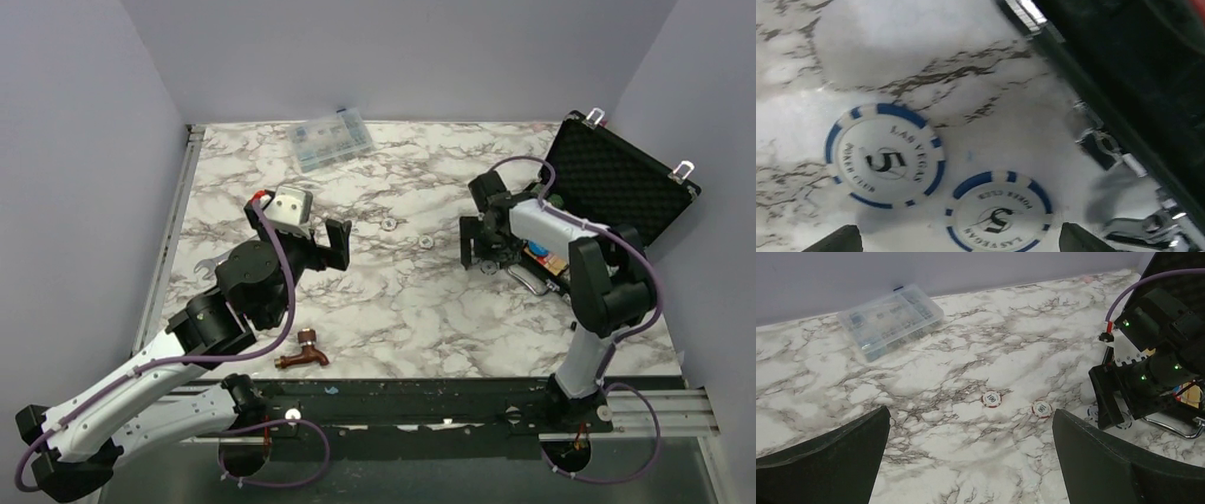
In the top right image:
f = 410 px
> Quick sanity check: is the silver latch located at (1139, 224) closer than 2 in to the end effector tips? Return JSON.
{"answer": false}
